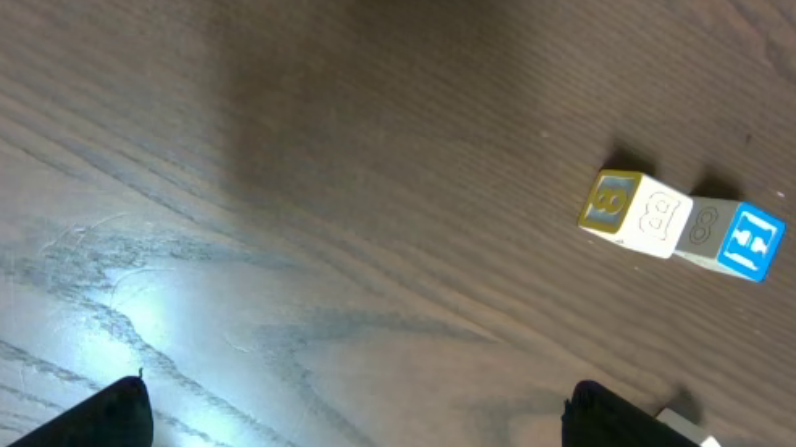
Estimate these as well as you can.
Seen from the wrist camera, the white block seen at [636, 210] is offset from the fingertips by 121mm right.
The white block seen at [636, 210] is at a depth of 225mm.
